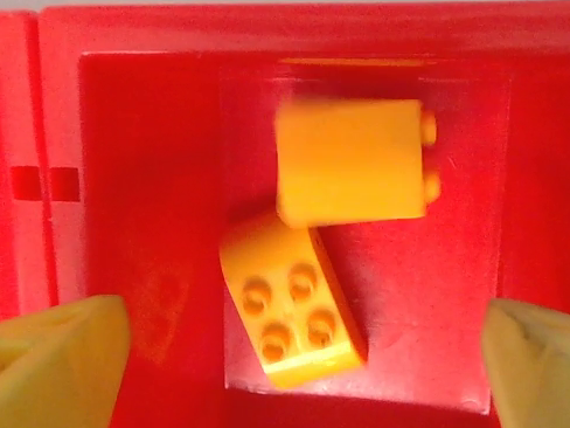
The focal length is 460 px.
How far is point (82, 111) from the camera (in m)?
0.09
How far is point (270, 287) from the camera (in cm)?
14.1
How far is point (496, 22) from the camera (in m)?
0.08
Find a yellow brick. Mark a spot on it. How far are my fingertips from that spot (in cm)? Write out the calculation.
Where the fingertips would meet: at (308, 319), depth ≈ 9.4 cm
Yellow brick: at (278, 275), depth ≈ 14.1 cm
Ahead = object depth - fingertip depth = 14.1 - 9.4 = 4.7 cm
Right of the fingertips ≈ -0.8 cm
Down from the fingertips ≈ 0.3 cm
Distance = √(ahead² + right² + down²) = √(4.7² + (-0.8)² + 0.3²) = 4.8 cm
